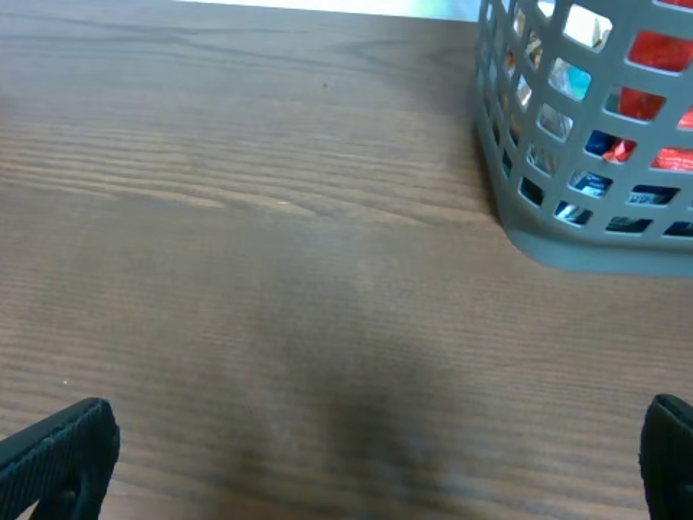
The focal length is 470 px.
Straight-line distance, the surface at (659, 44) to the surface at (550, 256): 5.5 inches.
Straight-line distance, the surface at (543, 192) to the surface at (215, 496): 8.9 inches.
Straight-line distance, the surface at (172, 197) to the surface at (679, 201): 11.9 inches.
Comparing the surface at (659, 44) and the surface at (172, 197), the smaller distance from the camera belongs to the surface at (659, 44).
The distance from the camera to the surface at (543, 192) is 10.4 inches.
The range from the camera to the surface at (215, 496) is 7.8 inches.
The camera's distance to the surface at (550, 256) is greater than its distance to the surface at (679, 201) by 2.3 inches.
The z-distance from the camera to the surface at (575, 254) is 11.4 inches.
